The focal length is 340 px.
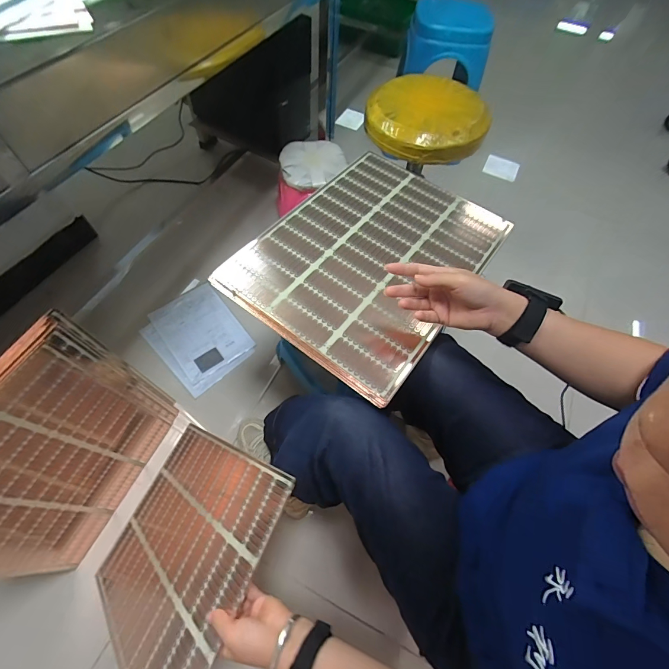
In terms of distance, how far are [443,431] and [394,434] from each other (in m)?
0.11

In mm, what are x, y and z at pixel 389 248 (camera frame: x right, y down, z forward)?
(97, -152, 596)

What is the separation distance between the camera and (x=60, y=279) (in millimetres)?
1105

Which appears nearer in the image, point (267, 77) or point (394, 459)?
point (394, 459)

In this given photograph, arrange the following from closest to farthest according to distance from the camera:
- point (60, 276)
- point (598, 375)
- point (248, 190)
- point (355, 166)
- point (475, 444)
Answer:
point (598, 375), point (475, 444), point (355, 166), point (60, 276), point (248, 190)

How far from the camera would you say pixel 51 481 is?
28.58 inches

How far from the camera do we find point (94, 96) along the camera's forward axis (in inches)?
28.24

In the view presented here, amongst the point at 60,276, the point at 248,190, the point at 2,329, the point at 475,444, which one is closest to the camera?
the point at 475,444

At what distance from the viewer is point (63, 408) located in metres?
0.76

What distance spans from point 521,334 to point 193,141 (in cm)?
146.9

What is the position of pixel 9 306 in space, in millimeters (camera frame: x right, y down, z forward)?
(-962, -81, 992)

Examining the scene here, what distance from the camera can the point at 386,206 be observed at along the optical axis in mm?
652

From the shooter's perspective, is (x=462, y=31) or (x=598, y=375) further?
(x=462, y=31)

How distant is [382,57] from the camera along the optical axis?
6.303ft

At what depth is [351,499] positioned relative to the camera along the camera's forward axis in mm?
460

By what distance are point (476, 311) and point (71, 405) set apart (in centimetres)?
88.2

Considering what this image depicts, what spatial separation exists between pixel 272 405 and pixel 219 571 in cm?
43.5

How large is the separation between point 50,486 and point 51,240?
2.420 feet

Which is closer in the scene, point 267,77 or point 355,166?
point 355,166

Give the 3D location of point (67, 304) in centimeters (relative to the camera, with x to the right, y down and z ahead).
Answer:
(-90.3, -10.1, 113.6)

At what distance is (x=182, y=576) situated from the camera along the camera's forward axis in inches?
20.70

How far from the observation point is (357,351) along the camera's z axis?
503 mm

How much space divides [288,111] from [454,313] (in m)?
1.08
